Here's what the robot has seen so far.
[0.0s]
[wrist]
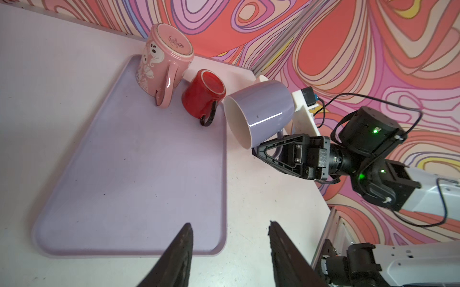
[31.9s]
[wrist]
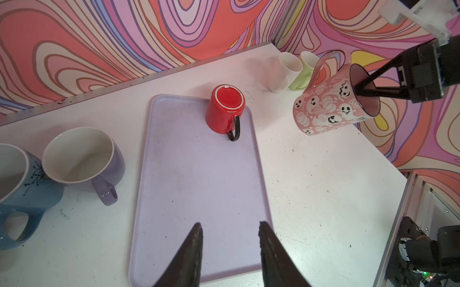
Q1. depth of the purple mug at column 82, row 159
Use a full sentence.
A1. The range from the camera to the purple mug at column 82, row 159 is 296 mm.

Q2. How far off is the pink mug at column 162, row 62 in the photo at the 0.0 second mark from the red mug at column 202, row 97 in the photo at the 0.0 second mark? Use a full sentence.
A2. The red mug at column 202, row 97 in the photo at the 0.0 second mark and the pink mug at column 162, row 62 in the photo at the 0.0 second mark are 106 mm apart.

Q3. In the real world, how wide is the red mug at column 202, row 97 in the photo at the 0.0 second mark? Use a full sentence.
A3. For the red mug at column 202, row 97 in the photo at the 0.0 second mark, the width is 82 mm.

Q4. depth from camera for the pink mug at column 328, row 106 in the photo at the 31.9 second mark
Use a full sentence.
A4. The pink mug at column 328, row 106 in the photo at the 31.9 second mark appears at a camera distance of 273 mm.

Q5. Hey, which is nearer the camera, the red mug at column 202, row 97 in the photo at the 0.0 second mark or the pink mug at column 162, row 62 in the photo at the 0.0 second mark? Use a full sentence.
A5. Looking at the red mug at column 202, row 97 in the photo at the 0.0 second mark and the pink mug at column 162, row 62 in the photo at the 0.0 second mark, what sits nearer the lens is the pink mug.

